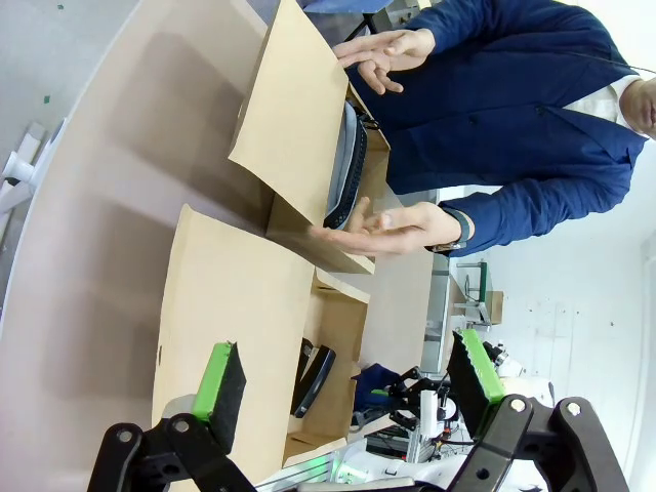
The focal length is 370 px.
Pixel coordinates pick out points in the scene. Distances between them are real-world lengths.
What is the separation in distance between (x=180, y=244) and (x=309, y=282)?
0.612 ft

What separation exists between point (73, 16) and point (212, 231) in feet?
4.148

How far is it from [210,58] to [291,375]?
376mm

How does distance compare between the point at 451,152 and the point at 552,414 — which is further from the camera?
the point at 451,152

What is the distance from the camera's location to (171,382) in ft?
0.811

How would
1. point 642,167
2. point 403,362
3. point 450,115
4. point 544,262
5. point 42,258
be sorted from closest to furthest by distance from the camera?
1. point 42,258
2. point 450,115
3. point 403,362
4. point 642,167
5. point 544,262

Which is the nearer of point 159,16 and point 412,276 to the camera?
point 159,16

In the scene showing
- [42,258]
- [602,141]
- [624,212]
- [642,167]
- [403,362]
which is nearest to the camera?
[42,258]

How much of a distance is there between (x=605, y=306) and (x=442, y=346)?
2.199 m

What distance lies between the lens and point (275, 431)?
365mm

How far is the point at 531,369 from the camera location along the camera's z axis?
3.020 metres

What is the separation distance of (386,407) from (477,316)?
2078 mm

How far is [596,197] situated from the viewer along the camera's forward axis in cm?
60.4

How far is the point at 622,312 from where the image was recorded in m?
2.774

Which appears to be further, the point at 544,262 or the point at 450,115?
the point at 544,262

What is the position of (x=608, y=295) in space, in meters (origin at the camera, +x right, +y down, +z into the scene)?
(2.745, 0.434, 2.897)

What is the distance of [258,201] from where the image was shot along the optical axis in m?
0.468

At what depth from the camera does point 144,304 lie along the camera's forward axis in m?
0.322

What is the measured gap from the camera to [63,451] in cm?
22.9

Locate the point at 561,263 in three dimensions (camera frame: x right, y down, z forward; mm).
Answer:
(2338, 125, 3227)

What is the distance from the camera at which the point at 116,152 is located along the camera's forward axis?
29.0cm

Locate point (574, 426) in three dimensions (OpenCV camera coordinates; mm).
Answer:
(68, 48, 78)

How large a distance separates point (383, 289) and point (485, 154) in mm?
384
